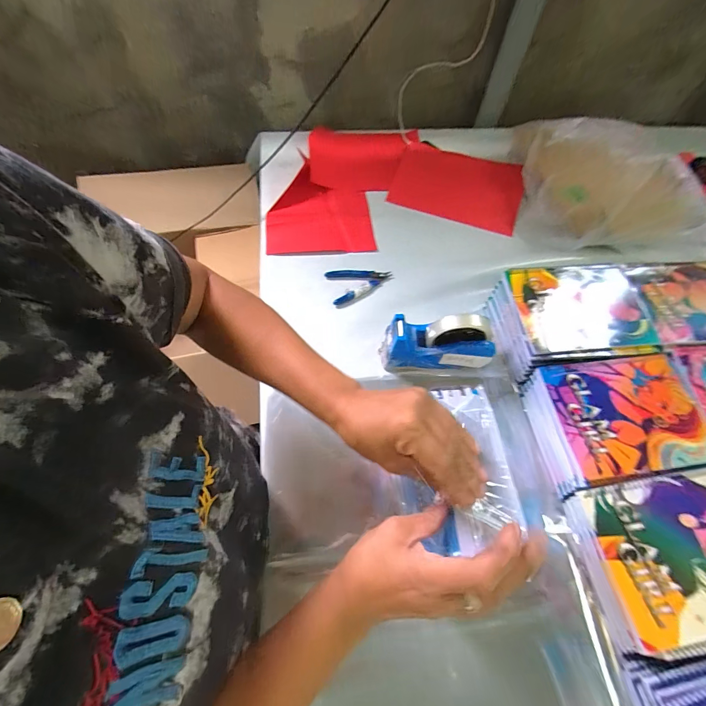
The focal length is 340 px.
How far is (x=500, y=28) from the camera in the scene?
0.756 metres

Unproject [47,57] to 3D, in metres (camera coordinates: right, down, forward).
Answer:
(-0.661, -0.638, 0.726)

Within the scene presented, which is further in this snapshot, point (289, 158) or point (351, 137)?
point (351, 137)

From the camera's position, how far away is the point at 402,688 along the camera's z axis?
370 millimetres

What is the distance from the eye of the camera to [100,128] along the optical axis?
2.778 ft

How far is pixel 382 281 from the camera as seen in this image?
61.5 centimetres

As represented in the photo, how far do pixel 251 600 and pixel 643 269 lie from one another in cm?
70.0

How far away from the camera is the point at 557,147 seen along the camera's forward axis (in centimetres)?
67.5

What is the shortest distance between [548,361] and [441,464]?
0.323 metres

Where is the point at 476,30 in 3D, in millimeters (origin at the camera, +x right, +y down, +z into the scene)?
(274, -714, 744)

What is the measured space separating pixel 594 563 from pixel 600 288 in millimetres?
388

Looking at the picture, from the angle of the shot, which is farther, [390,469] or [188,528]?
[390,469]

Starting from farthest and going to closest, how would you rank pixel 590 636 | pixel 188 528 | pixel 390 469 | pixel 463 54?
pixel 463 54 → pixel 590 636 → pixel 390 469 → pixel 188 528

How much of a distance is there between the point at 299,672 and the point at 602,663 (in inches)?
14.95

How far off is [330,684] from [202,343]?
395 mm

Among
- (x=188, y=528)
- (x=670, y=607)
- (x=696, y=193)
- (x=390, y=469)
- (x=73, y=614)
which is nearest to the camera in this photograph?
(x=73, y=614)

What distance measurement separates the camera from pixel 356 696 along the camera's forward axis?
36.5cm

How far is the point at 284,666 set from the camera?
23.7 cm

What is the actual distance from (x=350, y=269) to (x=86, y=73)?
77.2 centimetres

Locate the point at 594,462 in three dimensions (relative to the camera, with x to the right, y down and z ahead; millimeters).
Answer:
(293, 132, 407)

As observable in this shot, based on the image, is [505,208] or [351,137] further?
[351,137]

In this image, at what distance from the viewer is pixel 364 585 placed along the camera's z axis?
23.8 cm

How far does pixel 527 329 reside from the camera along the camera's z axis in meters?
0.494
